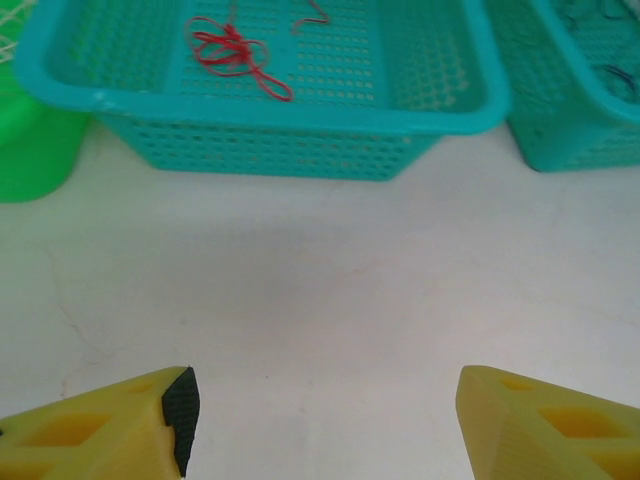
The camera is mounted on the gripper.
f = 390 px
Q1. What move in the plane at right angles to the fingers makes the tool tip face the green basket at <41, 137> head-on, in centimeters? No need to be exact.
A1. 17 centimeters to the left, 3 centimeters up

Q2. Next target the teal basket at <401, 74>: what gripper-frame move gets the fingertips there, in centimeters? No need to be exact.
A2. 6 centimeters to the right, 5 centimeters up, 29 centimeters forward

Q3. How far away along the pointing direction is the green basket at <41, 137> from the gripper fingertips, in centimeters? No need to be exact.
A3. 17 centimeters

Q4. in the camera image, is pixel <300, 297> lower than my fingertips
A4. no

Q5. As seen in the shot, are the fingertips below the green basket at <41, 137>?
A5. yes

